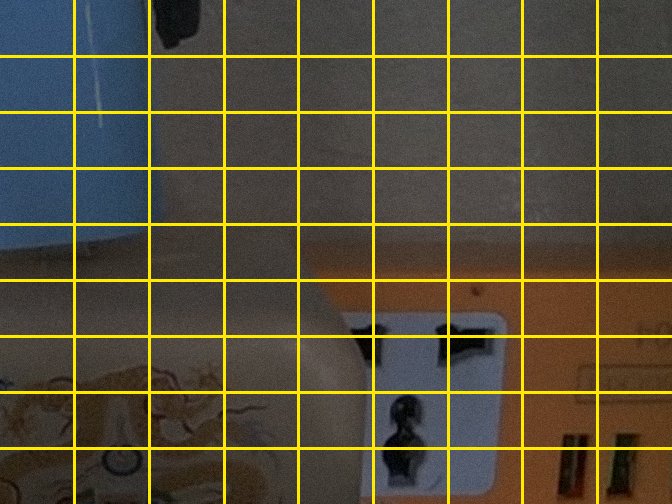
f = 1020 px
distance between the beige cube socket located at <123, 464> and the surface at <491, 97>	5 inches.
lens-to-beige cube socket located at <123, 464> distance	4 inches.
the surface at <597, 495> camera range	8 inches.
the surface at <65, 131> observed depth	5 inches.
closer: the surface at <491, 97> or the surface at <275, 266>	The surface at <275, 266>.
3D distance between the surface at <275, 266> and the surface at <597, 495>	4 inches.
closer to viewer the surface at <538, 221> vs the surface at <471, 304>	The surface at <471, 304>.
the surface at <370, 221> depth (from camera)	8 inches.
